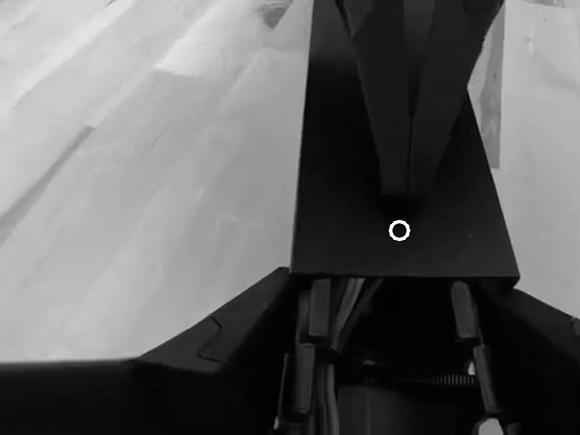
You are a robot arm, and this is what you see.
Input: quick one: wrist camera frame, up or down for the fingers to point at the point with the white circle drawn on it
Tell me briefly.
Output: The gripper should go up.
